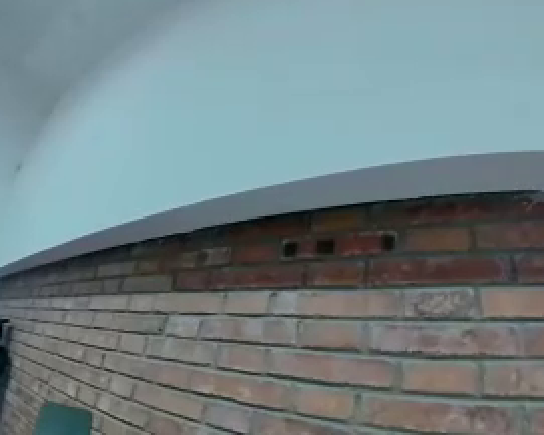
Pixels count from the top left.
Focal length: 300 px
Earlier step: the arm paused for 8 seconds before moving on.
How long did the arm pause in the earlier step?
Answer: 8 seconds
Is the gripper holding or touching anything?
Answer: Nothing that can be seen
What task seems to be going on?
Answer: No clear task can be seen
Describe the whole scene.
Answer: The lower part of the view is a brick wall with a grey ledge or trim running along its top, and a smooth pale blue-grey surface fills the area above. A row of small dark holes shows in the upper bricks. A green object and something dark are partly visible at the lower left.
For pixel (482, 91) and the brick wall at (516, 379), how much farther from the camera is the first (cm)?
Answer: Approximately 12.0 cm
I'm wondering how far the brick wall at (516, 379) is from pixel (492, 207). Answer in cm.
Answer: Approximately 28.3 cm
